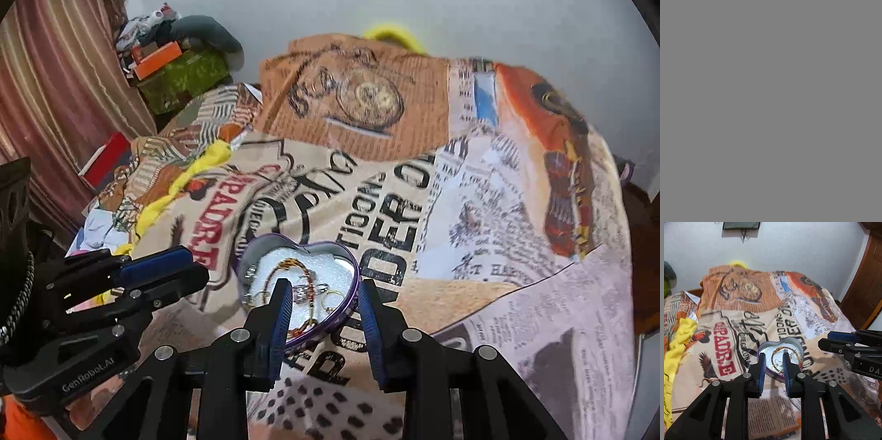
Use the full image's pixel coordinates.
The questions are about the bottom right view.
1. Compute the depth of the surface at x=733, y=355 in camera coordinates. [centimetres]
It's 20.7 cm away.
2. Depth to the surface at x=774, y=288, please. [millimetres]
The camera is 557 mm from the surface at x=774, y=288.
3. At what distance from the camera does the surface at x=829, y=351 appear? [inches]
Its depth is about 5.0 in.
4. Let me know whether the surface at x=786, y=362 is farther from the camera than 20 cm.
No
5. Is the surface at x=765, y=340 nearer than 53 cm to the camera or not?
Yes
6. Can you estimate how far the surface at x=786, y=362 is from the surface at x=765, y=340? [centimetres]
Close to 15.3 cm.
